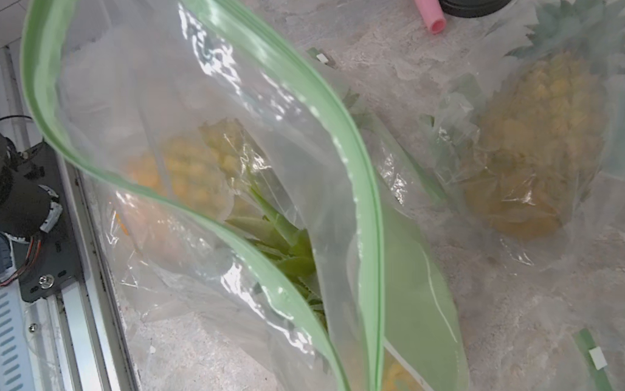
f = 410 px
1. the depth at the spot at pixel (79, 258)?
The spot at pixel (79, 258) lies at roughly 0.517 m from the camera.
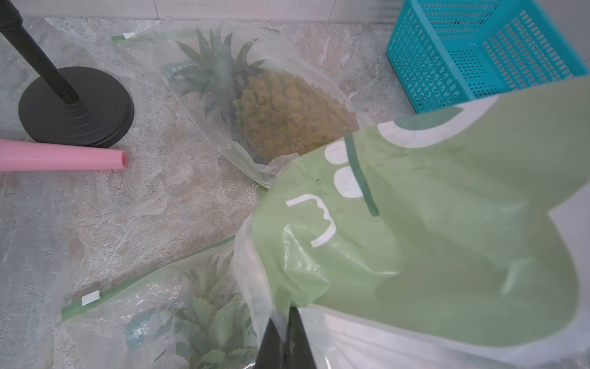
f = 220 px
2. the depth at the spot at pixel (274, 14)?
The spot at pixel (274, 14) lies at roughly 0.426 m from the camera.
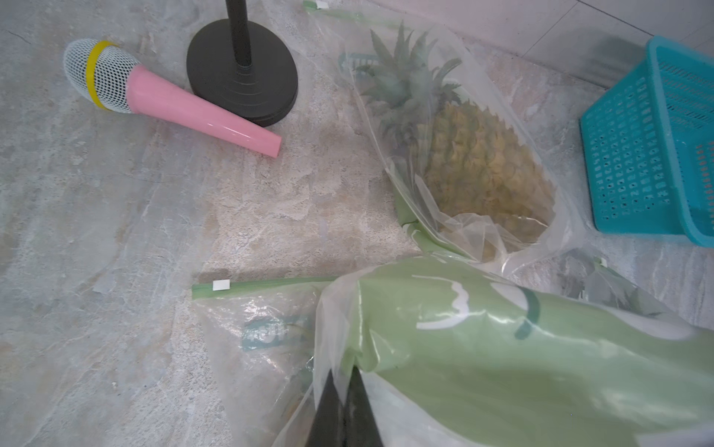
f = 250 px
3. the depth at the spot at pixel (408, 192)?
The spot at pixel (408, 192) lies at roughly 0.229 m from the camera.
